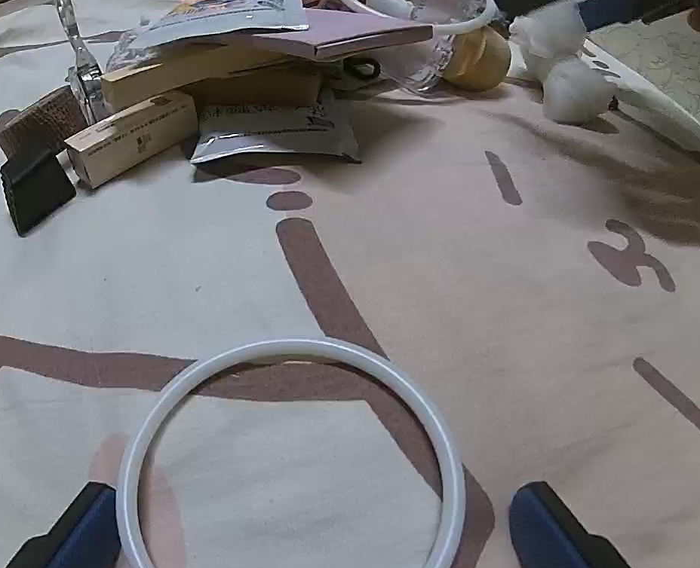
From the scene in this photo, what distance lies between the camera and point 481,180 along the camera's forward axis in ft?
0.548

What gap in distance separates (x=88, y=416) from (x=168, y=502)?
0.032 meters

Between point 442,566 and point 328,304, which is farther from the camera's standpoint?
point 328,304

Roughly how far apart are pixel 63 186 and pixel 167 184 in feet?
0.139

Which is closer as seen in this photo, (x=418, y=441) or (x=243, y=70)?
(x=418, y=441)

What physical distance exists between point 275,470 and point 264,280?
0.182 ft

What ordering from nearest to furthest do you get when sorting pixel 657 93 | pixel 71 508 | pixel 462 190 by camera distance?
pixel 71 508, pixel 462 190, pixel 657 93

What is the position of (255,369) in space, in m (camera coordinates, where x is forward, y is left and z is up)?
(0.113, 0.024, -0.021)

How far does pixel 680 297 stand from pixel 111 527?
0.186 metres

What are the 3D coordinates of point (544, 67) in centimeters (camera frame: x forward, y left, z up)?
(19.8, -9.6, 11.0)

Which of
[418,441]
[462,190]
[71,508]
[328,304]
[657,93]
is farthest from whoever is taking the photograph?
[657,93]

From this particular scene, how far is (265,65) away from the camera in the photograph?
177 millimetres

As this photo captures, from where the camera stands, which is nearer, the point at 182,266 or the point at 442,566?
the point at 442,566

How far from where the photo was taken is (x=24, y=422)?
9.7 cm

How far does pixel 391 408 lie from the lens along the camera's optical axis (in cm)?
10.9

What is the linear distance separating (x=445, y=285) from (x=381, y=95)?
116 millimetres

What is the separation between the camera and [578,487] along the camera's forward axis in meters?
0.095

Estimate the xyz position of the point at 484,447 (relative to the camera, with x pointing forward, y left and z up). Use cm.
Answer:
(10.3, -3.3, -3.8)

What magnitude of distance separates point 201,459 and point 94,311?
5.8 cm

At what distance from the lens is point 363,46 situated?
143 millimetres

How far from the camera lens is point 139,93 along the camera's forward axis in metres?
0.148

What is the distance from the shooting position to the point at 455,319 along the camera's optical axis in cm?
12.6

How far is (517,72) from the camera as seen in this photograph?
23.7cm
